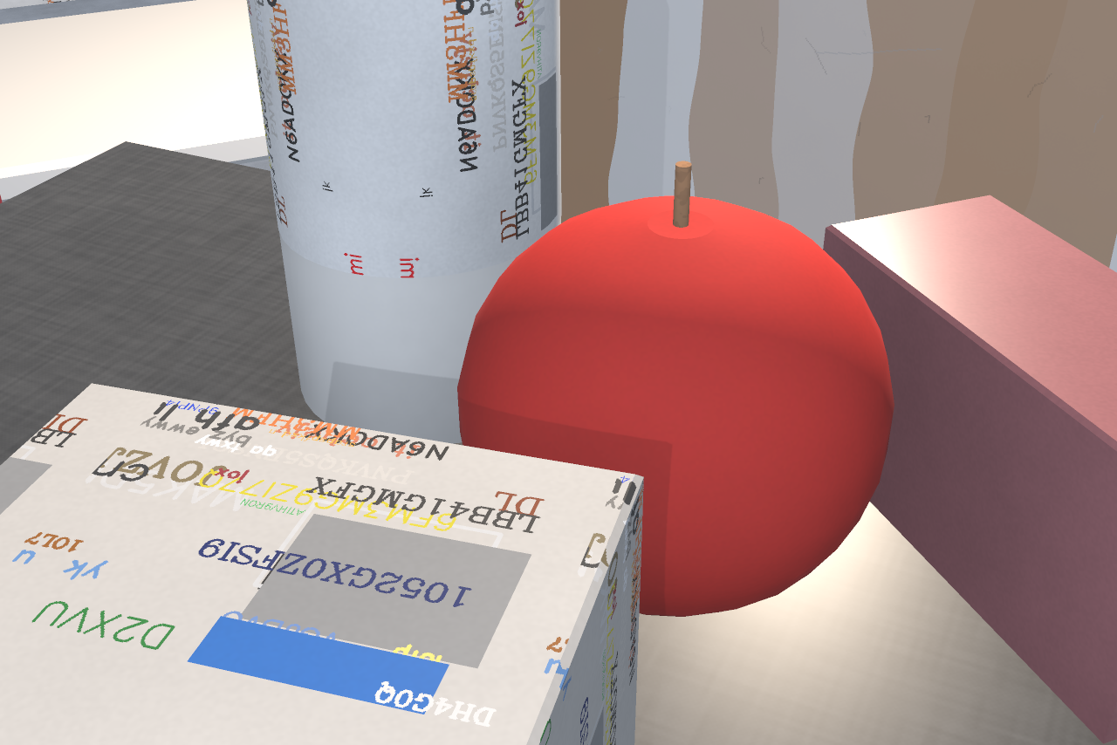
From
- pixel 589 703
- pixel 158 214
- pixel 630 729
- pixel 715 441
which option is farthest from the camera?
pixel 158 214

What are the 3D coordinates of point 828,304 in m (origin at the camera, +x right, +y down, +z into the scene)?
(0.041, -0.010, 0.195)

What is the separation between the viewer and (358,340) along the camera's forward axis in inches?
10.10

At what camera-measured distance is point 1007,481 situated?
0.207 meters

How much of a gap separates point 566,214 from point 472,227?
1.277ft

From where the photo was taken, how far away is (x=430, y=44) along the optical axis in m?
0.223

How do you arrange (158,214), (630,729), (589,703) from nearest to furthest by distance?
(589,703)
(630,729)
(158,214)

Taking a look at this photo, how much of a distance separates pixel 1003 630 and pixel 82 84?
1.132 m

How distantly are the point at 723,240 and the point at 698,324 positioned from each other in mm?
19

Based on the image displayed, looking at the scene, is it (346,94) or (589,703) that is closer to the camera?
(589,703)

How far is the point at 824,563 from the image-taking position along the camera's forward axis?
0.771 ft

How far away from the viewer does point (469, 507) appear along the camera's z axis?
13.4cm

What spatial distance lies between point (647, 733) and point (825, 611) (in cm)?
4.3

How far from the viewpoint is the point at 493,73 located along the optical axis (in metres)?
0.231

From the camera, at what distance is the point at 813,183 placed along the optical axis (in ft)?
1.848

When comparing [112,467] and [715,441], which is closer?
[112,467]

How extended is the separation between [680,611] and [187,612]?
3.95 inches

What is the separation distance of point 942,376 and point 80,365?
0.635 feet

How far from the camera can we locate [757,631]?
220 mm

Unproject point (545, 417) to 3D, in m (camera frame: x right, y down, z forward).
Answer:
(-0.002, 0.007, 0.190)

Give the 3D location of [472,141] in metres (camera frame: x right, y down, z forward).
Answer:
(-0.016, -0.043, 0.235)

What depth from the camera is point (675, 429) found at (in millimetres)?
183

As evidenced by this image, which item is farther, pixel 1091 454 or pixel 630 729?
pixel 1091 454
